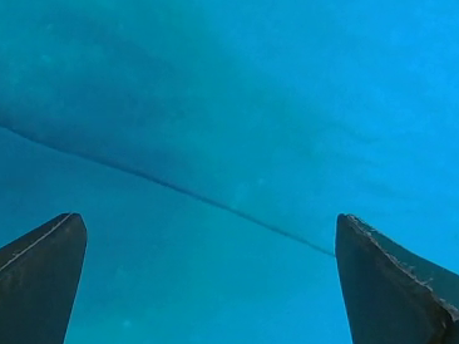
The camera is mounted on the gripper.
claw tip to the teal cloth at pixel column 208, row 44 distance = 7 cm
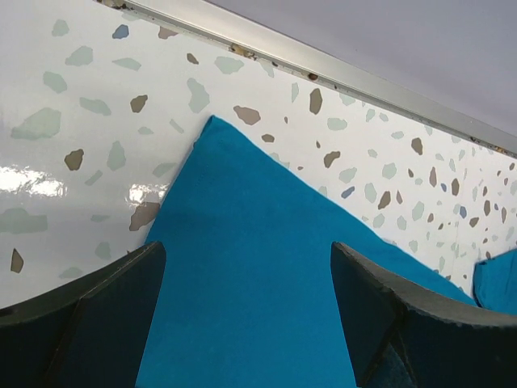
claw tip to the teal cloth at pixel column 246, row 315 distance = 10 cm
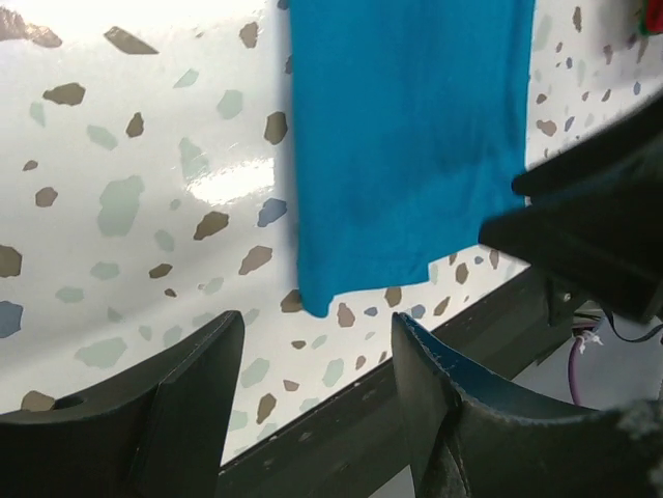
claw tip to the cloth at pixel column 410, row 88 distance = 16 cm
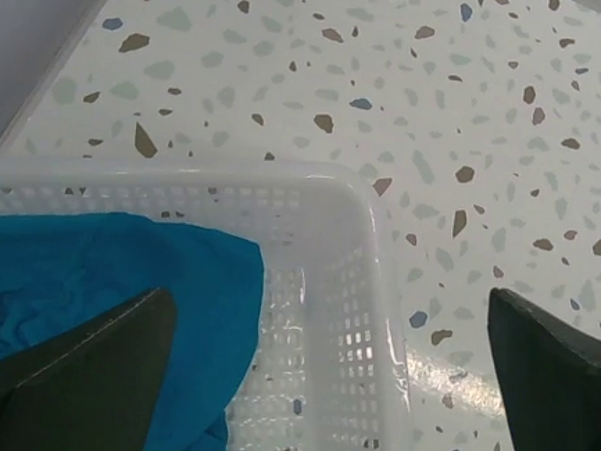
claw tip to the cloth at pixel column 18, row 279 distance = 28 cm
